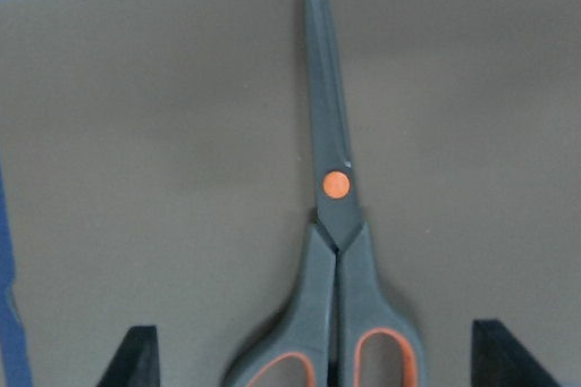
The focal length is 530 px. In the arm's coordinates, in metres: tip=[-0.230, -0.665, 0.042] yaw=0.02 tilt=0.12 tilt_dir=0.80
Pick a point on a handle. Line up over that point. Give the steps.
Handle: at (301, 335)
Spot straight below the gripper: (295, 293)
Gap right in the picture ~ 0.002 m
Gap up in the picture ~ -0.015 m
Picture right, in the arm's axes = (cos(yaw), sin(yaw)) = (cos(0.02), sin(0.02)) = (1.000, 0.020)
Picture up, in the arm's axes = (-sin(yaw), cos(yaw)) = (-0.020, 1.000)
Move = gap right * picture right + gap up * picture up = 0.002 * (1.000, 0.020) + (-0.015) * (-0.020, 1.000) = (0.002, -0.015) m
Target = tip + move = (-0.230, -0.665) + (0.002, -0.015) = (-0.228, -0.680) m
Length of the move = sqrt(0.002**2 + (-0.015)**2) = 0.015 m
Already lined up (within 0.02 m)? 0.015 < 0.02, so yes
